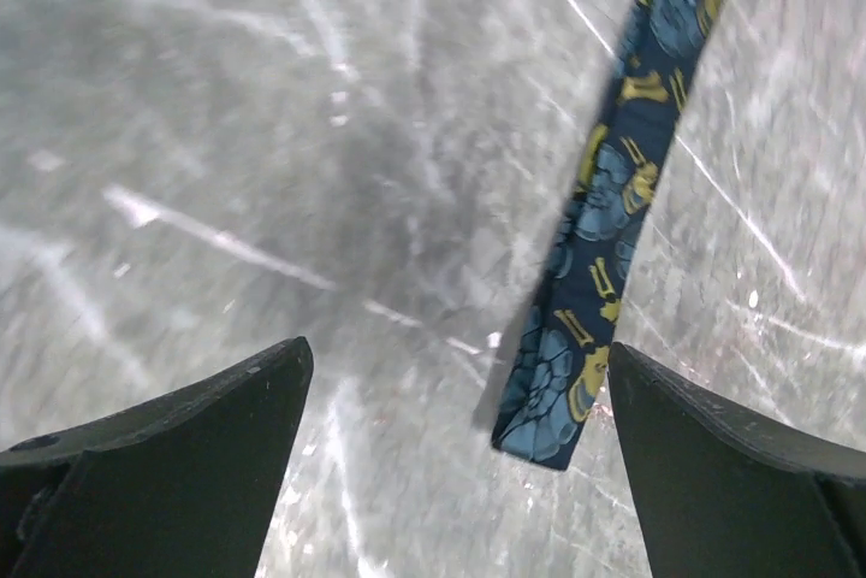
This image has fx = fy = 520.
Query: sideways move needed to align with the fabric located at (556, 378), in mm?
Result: It's 39 mm to the right.
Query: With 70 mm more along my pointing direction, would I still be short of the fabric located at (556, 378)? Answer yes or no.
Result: No.
